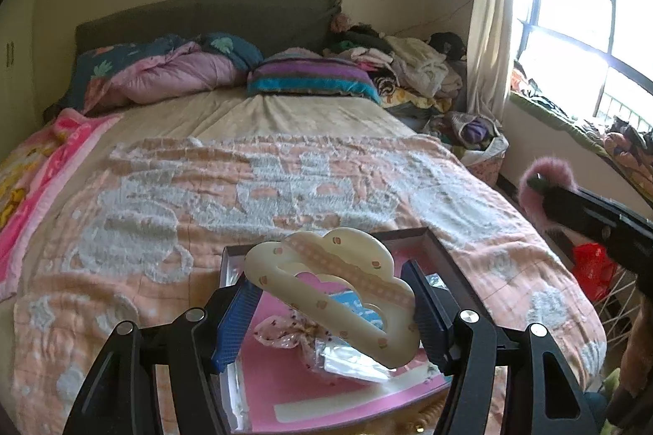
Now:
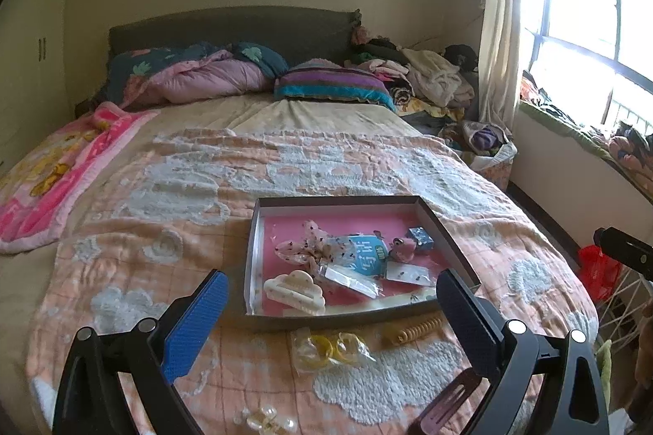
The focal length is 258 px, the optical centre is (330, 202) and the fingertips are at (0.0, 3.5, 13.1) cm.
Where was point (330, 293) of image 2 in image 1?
[332, 384]
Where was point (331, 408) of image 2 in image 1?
out of view
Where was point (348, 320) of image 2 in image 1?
[357, 424]
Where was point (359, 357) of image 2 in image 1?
out of view
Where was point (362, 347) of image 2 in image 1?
out of view
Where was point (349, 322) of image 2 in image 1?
[358, 423]
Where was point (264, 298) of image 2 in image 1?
[249, 400]
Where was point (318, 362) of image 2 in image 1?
out of view
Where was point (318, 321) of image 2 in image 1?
[321, 432]
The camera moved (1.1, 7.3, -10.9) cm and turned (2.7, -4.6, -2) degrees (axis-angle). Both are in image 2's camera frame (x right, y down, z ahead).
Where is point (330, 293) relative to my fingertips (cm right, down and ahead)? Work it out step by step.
In image 1: (332, 384)
Lens distortion: too large to triangulate
Depth ≈ 30.4 cm
Right of the camera ≈ 0.1 cm
Down from the camera ≈ 11.3 cm
From the fingertips = (right, down, depth) − fingertips = (0.1, 11.3, 30.4) − (0.0, 3.5, 13.1) = (0.1, 7.8, 17.3) cm
Would the fingertips close on that exact spot? no
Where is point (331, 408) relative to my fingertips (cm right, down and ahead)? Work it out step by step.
In image 1: out of view, so can't triangulate
Depth ≈ 20.0 cm
Right of the camera ≈ 0.1 cm
Down from the camera ≈ 21.0 cm
From the fingertips = (right, down, depth) − fingertips = (0.1, 21.0, 20.0) − (0.0, 3.5, 13.1) = (0.1, 17.5, 6.9) cm
Would the fingertips close on that exact spot? no
